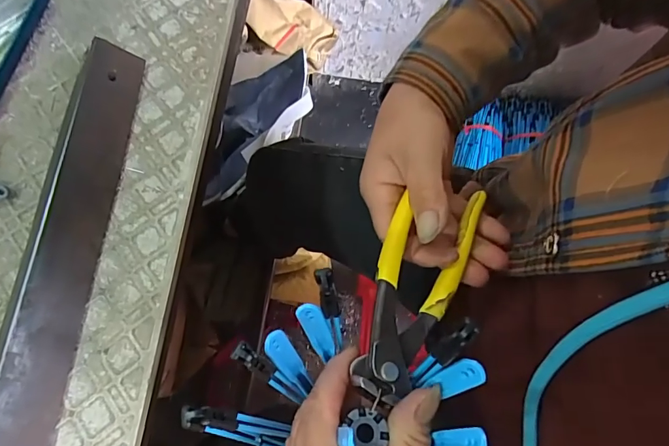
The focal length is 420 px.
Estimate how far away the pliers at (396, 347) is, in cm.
25.2
